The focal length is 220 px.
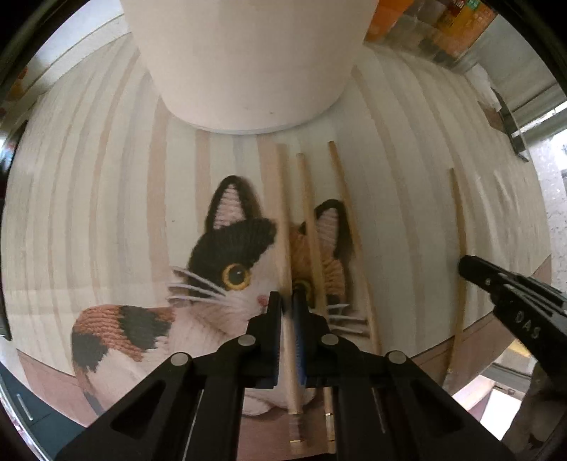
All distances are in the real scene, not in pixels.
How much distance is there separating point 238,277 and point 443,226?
0.156 meters

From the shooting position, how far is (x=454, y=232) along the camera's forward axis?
0.138 meters

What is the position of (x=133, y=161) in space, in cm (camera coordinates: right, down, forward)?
(-11.4, -5.9, 12.6)

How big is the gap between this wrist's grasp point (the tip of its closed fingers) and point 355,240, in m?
0.056

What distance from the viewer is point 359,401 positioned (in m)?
0.044

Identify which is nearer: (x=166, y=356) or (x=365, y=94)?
(x=166, y=356)

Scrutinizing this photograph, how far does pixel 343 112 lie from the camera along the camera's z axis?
0.140m

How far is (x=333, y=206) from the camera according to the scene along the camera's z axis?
0.436 feet

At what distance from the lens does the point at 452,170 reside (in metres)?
0.144

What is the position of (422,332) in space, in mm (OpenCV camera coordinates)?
(101, 68, 127)

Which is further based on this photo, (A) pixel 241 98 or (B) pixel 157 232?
(B) pixel 157 232

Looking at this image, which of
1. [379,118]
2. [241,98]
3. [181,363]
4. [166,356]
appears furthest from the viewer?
[379,118]

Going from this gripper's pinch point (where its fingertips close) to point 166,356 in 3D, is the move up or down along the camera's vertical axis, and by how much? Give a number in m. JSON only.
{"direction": "down", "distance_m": 0.042}

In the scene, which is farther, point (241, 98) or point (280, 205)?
point (280, 205)

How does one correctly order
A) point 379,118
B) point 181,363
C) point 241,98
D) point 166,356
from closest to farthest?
point 181,363 < point 241,98 < point 166,356 < point 379,118

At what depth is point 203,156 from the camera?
5.14 inches

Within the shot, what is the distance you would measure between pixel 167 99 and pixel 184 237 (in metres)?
0.093

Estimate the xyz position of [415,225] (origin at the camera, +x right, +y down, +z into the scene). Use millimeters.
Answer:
(93, -11, 135)

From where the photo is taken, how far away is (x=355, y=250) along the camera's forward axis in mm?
130

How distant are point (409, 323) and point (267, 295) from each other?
0.333 feet

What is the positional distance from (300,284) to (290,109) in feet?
0.343

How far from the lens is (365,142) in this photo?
13.9 centimetres

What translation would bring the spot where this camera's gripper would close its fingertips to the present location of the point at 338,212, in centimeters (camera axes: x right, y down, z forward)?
(3.4, -5.2, 0.2)

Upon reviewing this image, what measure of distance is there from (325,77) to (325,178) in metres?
0.065

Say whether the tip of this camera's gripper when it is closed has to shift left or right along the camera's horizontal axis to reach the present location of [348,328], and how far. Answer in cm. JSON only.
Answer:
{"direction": "right", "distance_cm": 4.0}

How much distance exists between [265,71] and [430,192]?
0.466 feet

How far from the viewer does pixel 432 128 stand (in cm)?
14.7
